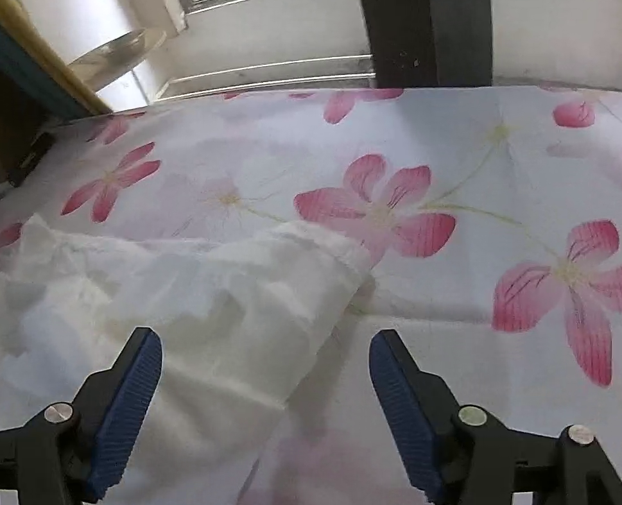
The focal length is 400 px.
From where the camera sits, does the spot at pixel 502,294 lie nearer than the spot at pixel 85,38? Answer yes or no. Yes.
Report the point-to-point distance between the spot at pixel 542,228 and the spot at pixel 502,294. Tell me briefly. Best guess: 0.05 m.
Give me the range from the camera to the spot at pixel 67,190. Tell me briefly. 0.34 m, roughly.
